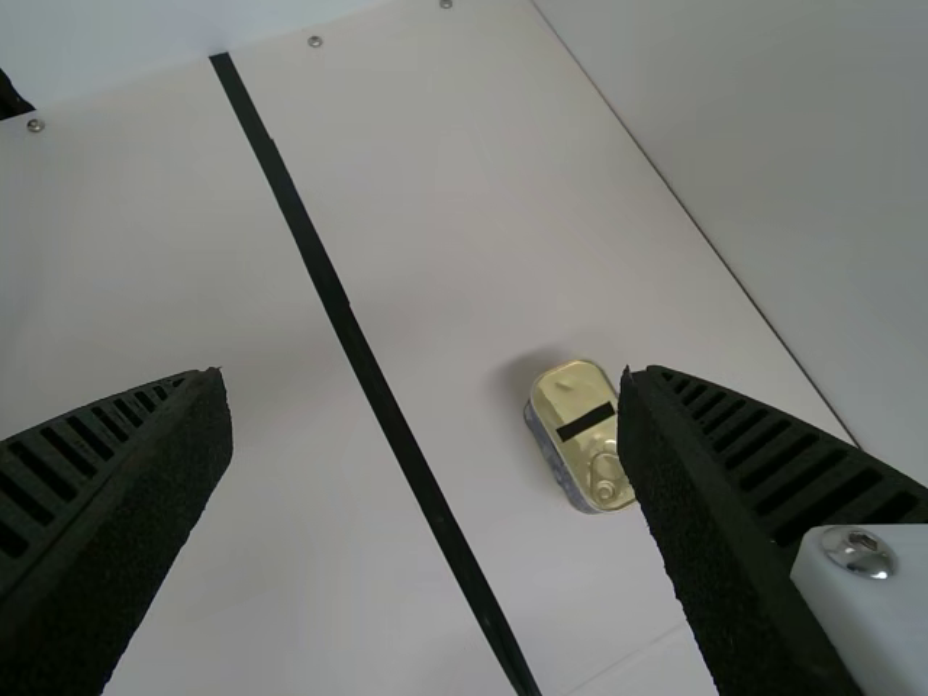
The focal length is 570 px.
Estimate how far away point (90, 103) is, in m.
0.502
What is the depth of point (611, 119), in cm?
53.5
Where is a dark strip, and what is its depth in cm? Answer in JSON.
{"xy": [384, 406], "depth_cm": 42.2}
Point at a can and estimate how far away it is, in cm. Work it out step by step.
Position in the image: (572, 416)
Opposite edges: (552, 370), (621, 508)
Span in pixels = √((621 - 552)² + (508 - 370)²) = 154 px
True span ≈ 9.9 cm
Distance from the camera = focal length × true span / span in pixels = 570 × 9.9 / 154 = 36.6 cm
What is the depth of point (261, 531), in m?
0.385
